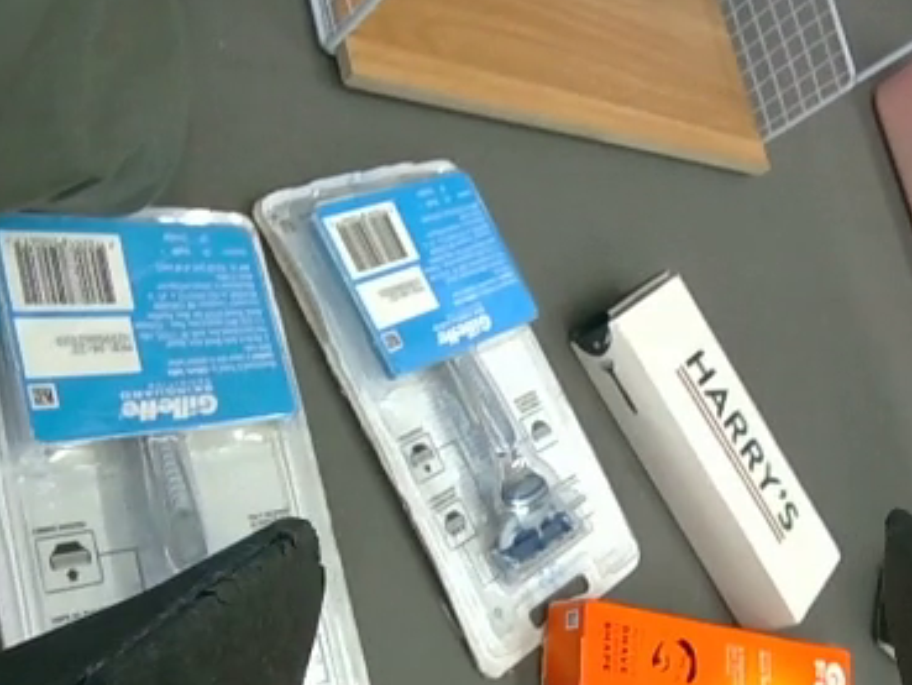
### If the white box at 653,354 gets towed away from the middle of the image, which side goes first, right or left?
Right

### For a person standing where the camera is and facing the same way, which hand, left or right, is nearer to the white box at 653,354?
Right

